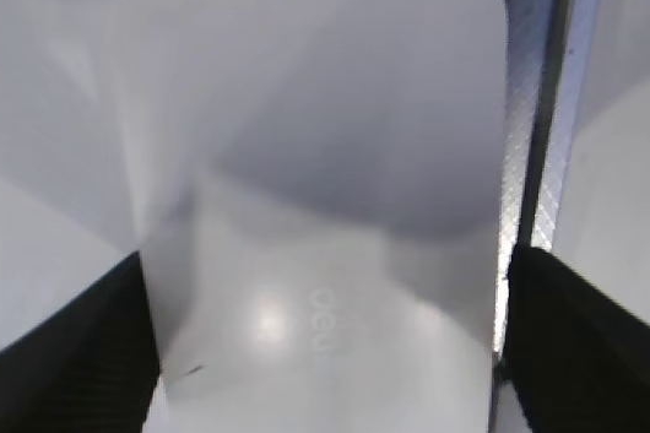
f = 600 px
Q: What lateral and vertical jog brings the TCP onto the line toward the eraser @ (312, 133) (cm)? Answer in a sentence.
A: The move is 0.3 cm to the left and 3.6 cm up.
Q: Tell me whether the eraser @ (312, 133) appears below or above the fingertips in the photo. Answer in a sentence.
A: The eraser @ (312, 133) appears above the fingertips in the photo.
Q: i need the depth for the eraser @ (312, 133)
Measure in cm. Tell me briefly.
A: Maybe 10.0 cm.
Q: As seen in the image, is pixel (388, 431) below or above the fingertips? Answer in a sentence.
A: Pixel (388, 431) appears below the fingertips in the image.
